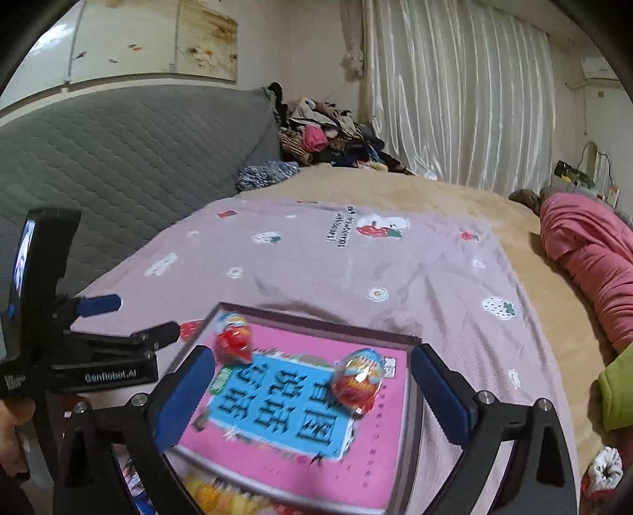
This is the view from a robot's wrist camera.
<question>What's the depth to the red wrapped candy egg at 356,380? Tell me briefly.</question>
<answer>Approximately 234 millimeters.</answer>
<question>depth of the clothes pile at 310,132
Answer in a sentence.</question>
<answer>The clothes pile at 310,132 sits about 1457 millimeters away.</answer>
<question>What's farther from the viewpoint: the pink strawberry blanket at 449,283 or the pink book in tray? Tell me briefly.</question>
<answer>The pink strawberry blanket, by depth.</answer>
